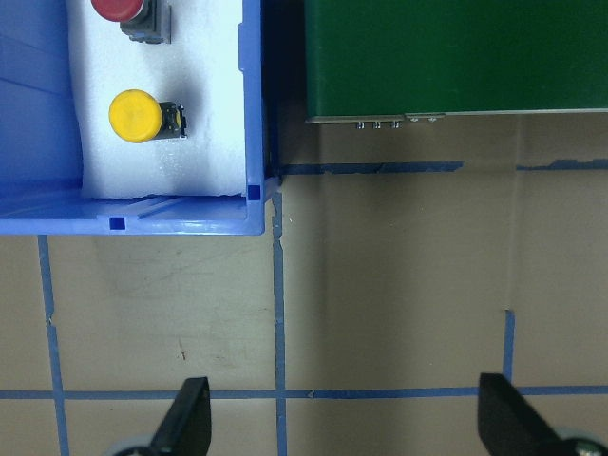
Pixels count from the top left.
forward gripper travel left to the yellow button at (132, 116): 18 centimeters
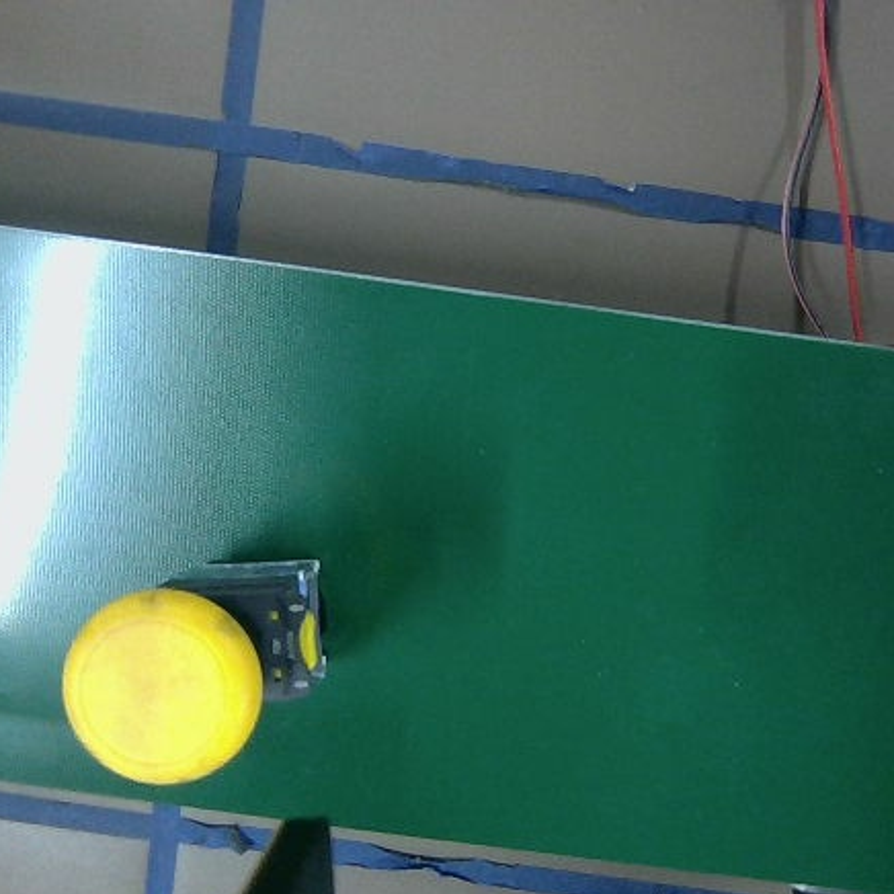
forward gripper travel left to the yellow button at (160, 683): 4 centimeters
